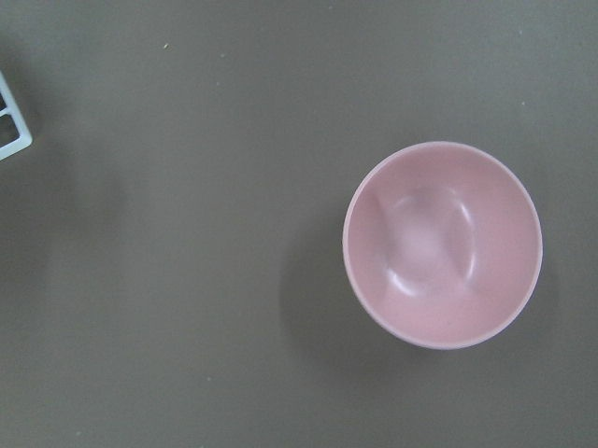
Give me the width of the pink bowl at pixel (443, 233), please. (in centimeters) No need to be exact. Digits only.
14

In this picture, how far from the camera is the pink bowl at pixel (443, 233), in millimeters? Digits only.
347

